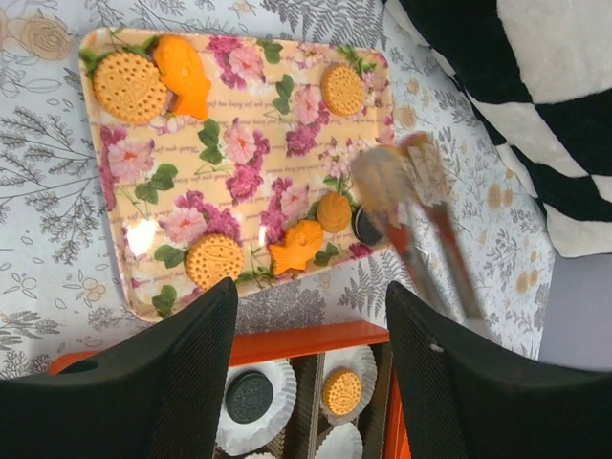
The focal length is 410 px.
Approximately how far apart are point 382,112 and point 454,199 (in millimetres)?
180

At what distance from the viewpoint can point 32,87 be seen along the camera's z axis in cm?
27.3

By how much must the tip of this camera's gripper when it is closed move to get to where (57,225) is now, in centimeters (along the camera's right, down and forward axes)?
(-17.4, -2.3, 13.9)

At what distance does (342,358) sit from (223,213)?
0.695ft

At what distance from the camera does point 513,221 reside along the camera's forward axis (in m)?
0.650

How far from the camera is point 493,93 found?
17.26 inches

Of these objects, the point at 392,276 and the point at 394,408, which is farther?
the point at 392,276

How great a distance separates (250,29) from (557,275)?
2.463ft

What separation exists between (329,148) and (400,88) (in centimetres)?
13.1

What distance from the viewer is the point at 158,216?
0.324 metres

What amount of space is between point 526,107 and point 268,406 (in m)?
0.403

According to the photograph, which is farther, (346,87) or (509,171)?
(509,171)

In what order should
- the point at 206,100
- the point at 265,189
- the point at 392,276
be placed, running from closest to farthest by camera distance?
the point at 206,100
the point at 265,189
the point at 392,276

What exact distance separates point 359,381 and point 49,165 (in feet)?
1.168

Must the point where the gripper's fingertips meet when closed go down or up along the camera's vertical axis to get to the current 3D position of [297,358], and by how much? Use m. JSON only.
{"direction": "down", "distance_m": 0.105}

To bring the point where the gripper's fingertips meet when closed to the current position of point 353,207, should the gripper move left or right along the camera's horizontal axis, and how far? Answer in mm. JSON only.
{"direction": "right", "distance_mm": 49}

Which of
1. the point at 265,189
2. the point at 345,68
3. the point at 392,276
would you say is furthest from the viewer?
the point at 392,276

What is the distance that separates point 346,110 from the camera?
409 millimetres

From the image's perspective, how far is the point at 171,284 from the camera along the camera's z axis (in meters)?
0.335

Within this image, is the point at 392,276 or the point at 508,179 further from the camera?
the point at 508,179

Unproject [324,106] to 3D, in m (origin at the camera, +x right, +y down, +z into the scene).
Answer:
(0.019, -0.121, 0.407)

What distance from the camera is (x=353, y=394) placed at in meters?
0.446

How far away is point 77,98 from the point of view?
28.9cm

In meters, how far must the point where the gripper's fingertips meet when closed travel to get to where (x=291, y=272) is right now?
0.245

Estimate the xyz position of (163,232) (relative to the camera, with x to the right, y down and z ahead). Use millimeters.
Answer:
(-112, 3, 328)

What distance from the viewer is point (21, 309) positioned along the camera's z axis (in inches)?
11.03

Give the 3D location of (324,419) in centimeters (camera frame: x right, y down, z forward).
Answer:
(2.0, 19.9, 42.6)
